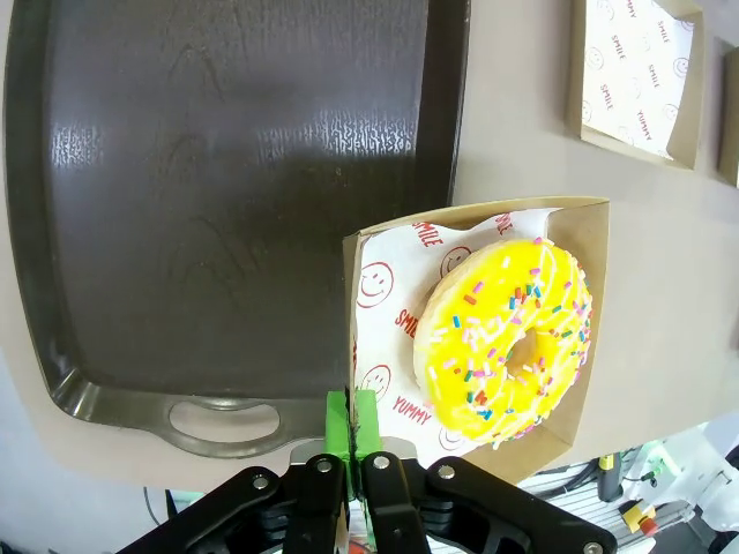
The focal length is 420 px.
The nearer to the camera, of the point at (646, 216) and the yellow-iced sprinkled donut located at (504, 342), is the yellow-iced sprinkled donut located at (504, 342).
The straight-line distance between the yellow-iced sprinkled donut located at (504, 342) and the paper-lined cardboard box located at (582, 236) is 7.1 cm.
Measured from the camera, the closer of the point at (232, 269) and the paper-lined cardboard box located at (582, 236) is the paper-lined cardboard box located at (582, 236).
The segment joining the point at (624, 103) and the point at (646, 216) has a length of 10.2 cm.
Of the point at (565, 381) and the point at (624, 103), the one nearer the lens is the point at (565, 381).
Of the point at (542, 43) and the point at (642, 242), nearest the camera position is the point at (542, 43).
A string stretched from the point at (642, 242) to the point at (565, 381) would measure 20.7 cm.
